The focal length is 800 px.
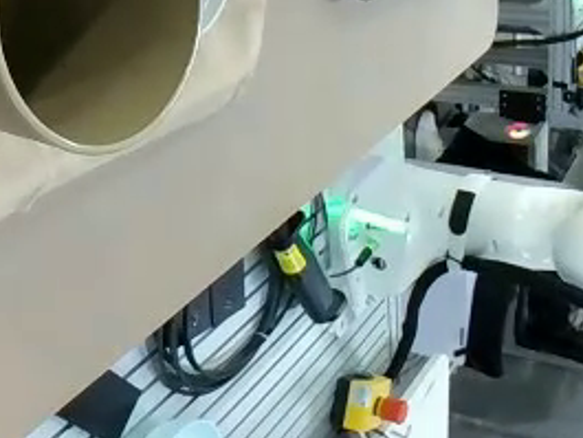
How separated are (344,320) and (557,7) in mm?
1501

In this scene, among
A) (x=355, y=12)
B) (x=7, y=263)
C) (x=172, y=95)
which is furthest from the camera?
(x=355, y=12)

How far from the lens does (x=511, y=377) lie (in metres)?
4.16

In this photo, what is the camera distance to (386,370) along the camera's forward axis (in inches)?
50.62

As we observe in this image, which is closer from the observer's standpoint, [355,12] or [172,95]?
[172,95]

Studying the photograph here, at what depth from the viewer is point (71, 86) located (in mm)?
274

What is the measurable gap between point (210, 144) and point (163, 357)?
29.8cm

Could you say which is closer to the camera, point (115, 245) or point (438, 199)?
point (115, 245)

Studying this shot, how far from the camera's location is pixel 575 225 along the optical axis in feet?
3.04

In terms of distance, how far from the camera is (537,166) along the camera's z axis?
3.26 meters

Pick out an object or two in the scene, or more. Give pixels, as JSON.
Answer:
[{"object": "tan cup", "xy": [9, 7]}]

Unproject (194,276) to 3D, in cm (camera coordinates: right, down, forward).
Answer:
(-6.9, 4.1, 56.6)

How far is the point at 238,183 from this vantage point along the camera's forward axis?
594 mm

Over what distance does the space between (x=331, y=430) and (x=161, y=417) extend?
0.43 meters

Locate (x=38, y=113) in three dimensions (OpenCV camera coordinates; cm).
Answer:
(-8.9, -3.7, 26.9)

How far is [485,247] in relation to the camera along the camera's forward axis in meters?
0.99

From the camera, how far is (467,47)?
3.213 ft

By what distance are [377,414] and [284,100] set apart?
2.134ft
